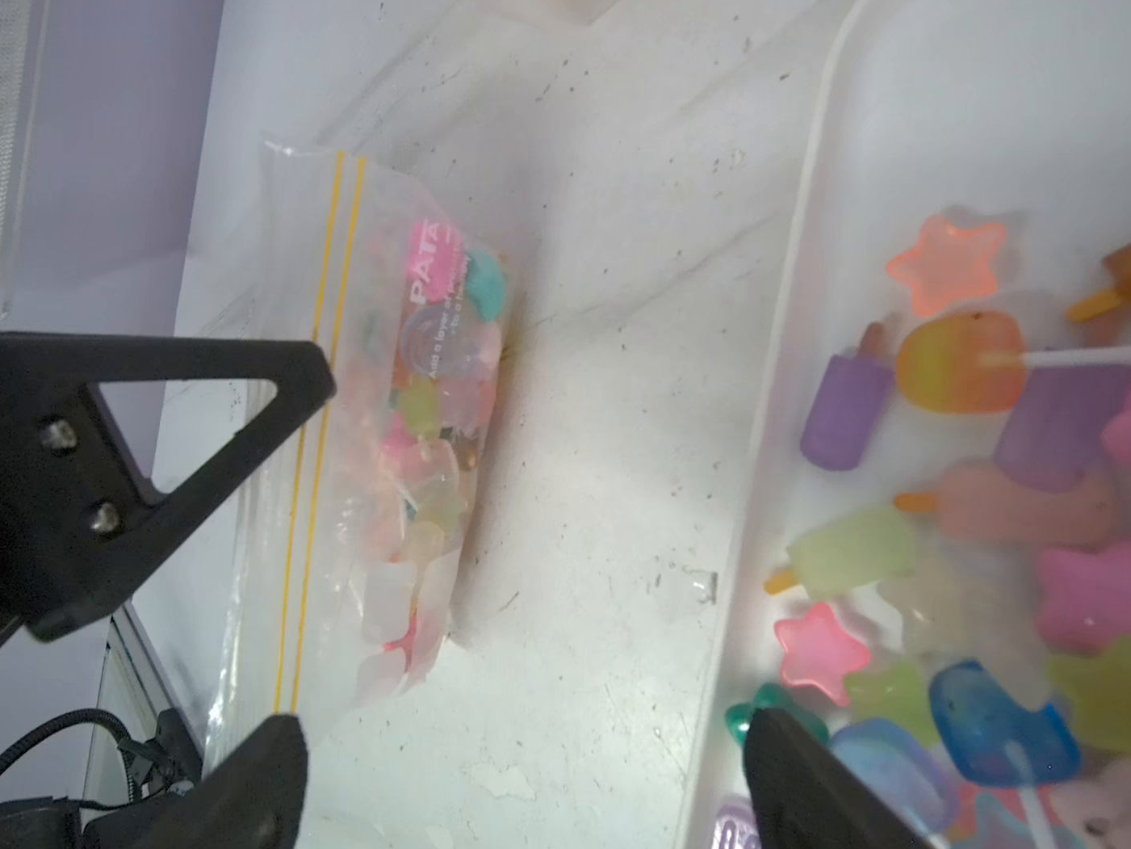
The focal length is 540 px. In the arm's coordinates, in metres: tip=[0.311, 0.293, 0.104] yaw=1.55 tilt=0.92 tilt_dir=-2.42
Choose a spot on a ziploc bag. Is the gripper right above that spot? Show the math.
Ziploc bag: at (428, 313)
Going straight down, the gripper lands at: (702, 663)
Offset right in the picture ~ -0.072 m
Offset up in the picture ~ 0.101 m
Picture right, in the arm's axes = (cos(yaw), sin(yaw)) = (cos(1.55), sin(1.55)) = (0.021, 1.000)
Picture up, in the arm's axes = (-sin(yaw), cos(yaw)) = (-1.000, 0.021)
Move = offset right * picture right + offset up * picture up = -0.072 * (0.021, 1.000) + 0.101 * (-1.000, 0.021) = (-0.103, -0.070) m
New position = tip + move = (0.311, 0.293) + (-0.103, -0.070) = (0.208, 0.223) m
Length of the move = sqrt((-0.103)**2 + (-0.070)**2) = 0.125 m
Lined up (within 0.02 m)? 0.125 >= 0.02, so no
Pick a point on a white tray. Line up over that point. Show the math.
White tray: at (1069, 97)
Going straight down, the gripper lands at: (702, 663)
Offset right in the picture ~ 0.086 m
Offset up in the picture ~ 0.120 m
Picture right, in the arm's axes = (cos(yaw), sin(yaw)) = (cos(1.55), sin(1.55)) = (0.021, 1.000)
Picture up, in the arm's axes = (-sin(yaw), cos(yaw)) = (-1.000, 0.021)
Move = offset right * picture right + offset up * picture up = 0.086 * (0.021, 1.000) + 0.120 * (-1.000, 0.021) = (-0.118, 0.089) m
New position = tip + move = (0.311, 0.293) + (-0.118, 0.089) = (0.193, 0.382) m
Length of the move = sqrt((-0.118)**2 + 0.089**2) = 0.148 m
Lined up already (within 0.02 m)? 0.148 >= 0.02, so no
